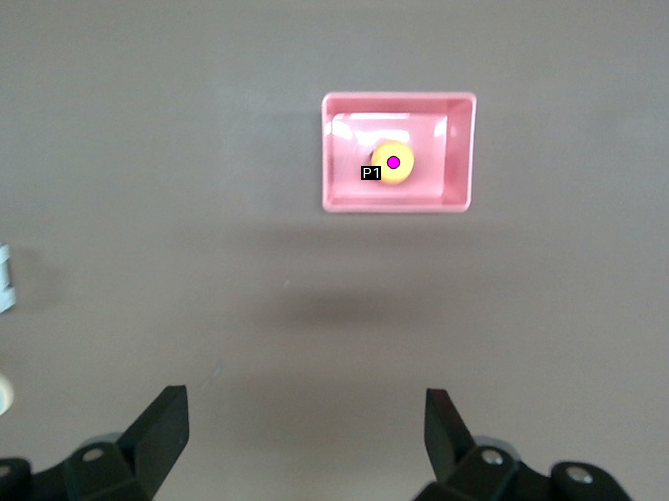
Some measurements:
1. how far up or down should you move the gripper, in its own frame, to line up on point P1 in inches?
4.6 inches up
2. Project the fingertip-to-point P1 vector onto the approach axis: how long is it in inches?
8.7 inches
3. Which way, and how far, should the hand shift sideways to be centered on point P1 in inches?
2.5 inches right
